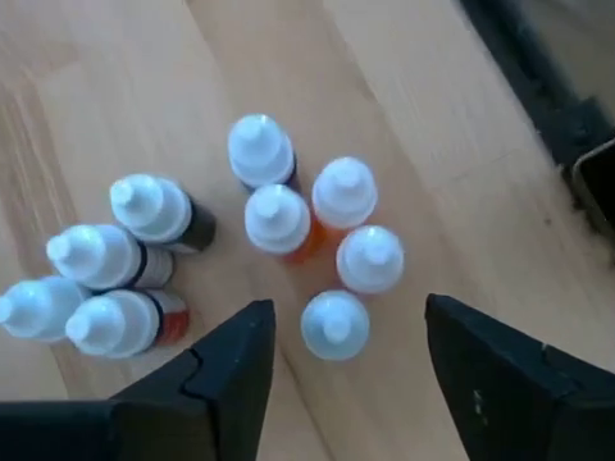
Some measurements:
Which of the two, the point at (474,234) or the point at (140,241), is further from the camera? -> The point at (474,234)
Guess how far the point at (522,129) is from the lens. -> 145 millimetres
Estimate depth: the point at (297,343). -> 137 millimetres
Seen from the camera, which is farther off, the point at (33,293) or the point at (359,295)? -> The point at (359,295)
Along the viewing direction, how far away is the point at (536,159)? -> 143 millimetres
